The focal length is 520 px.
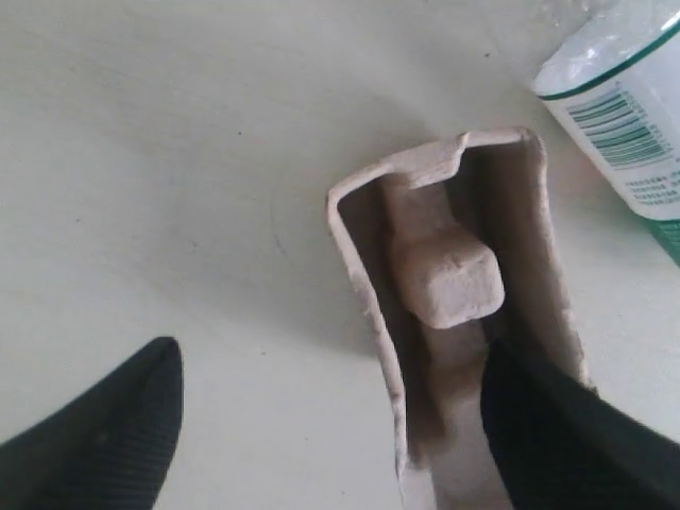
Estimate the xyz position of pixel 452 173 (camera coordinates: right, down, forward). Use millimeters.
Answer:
(31, -16, 144)

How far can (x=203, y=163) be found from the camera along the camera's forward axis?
0.186 meters

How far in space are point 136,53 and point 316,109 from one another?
0.206 ft

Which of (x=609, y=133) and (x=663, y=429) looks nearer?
(x=609, y=133)

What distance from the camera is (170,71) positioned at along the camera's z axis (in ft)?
0.588

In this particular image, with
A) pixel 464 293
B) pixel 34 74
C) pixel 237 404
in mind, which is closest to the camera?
pixel 464 293

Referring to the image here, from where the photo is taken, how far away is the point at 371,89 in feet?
0.613

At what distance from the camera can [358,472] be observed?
213mm

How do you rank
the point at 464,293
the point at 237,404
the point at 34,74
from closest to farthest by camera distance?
the point at 464,293 → the point at 34,74 → the point at 237,404

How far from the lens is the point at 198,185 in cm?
18.7

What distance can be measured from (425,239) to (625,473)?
9.5cm

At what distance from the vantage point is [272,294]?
0.197 m

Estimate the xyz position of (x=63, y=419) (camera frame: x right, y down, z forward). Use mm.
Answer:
(-41, 28, 79)

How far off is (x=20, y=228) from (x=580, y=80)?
7.36 inches

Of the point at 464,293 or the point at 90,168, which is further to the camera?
the point at 90,168

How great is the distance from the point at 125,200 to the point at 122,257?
2.1 cm

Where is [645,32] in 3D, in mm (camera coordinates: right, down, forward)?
(81, -53, 139)

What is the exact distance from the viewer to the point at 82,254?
7.36 inches

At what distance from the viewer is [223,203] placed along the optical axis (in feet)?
0.620

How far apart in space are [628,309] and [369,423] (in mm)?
113

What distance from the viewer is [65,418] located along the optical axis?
7.9 cm

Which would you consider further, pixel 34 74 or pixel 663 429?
pixel 663 429

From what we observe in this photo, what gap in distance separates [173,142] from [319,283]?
73 millimetres
